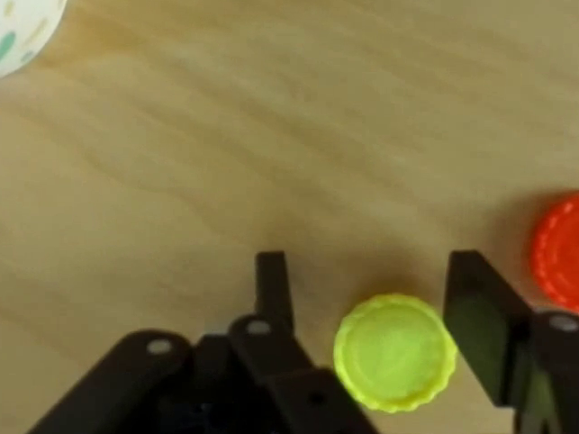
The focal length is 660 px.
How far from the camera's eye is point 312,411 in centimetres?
9.4

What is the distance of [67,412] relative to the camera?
0.323 feet

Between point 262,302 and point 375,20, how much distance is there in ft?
0.243

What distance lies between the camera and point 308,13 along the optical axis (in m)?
0.160

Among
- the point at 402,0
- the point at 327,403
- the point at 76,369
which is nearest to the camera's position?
the point at 327,403

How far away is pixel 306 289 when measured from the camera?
17.6 cm

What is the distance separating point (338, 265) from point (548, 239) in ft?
0.175

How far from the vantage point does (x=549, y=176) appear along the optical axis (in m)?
0.170

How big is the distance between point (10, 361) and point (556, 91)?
0.525ft

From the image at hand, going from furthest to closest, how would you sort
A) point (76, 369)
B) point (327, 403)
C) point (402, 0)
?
point (76, 369)
point (402, 0)
point (327, 403)

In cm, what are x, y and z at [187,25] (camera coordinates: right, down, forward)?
(-2.5, -4.7, 16.1)

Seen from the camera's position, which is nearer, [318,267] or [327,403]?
[327,403]

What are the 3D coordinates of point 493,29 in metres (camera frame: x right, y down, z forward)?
(0.049, -0.045, 0.161)

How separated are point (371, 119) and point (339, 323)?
0.181 ft

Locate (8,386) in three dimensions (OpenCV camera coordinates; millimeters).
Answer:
(-79, 48, 182)

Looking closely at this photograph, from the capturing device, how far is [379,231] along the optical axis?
0.567 feet

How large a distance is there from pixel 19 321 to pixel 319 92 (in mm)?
102

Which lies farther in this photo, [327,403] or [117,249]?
[117,249]

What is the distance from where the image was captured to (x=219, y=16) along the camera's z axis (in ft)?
0.526

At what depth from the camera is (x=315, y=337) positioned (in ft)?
0.589

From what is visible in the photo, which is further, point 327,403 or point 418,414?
point 418,414

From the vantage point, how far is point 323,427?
0.091 meters

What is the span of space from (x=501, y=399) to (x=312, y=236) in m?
0.060
